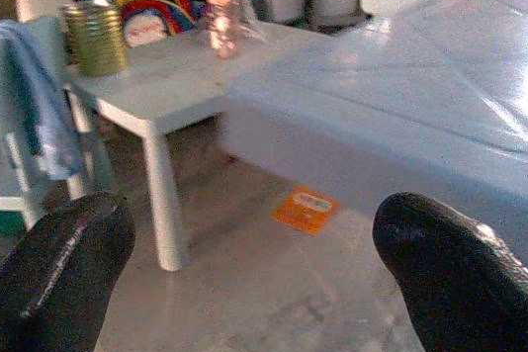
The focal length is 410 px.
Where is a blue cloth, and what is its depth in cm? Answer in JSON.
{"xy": [49, 122], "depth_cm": 88.0}
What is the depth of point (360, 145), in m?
0.196
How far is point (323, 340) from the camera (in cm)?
94.0
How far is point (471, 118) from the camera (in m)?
0.214
